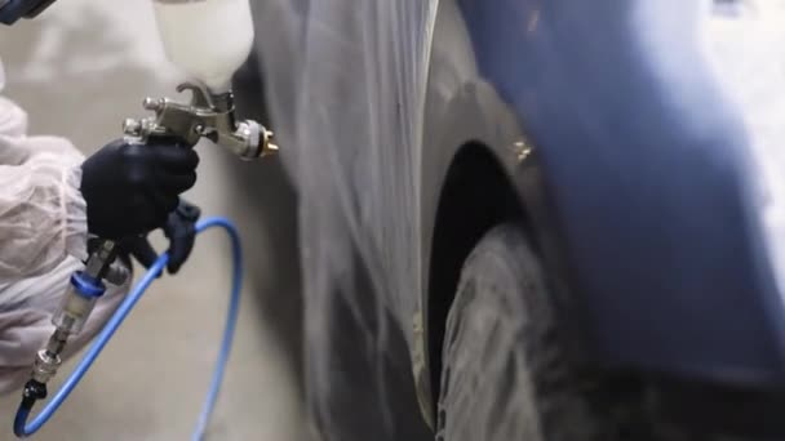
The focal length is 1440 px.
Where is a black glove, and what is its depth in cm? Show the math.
Pixel: (134, 186)
Edge pixels: (88, 213), (194, 151)
Size in pixels = √((194 - 88)² + (213 - 151)²) = 123 px
True size ≈ 12.0 cm
Distance from the camera = focal length × true size / size in pixels = 1440 × 12.0 / 123 = 140.5 cm
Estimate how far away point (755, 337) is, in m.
0.913
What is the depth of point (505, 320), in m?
1.102
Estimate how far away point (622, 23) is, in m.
0.964
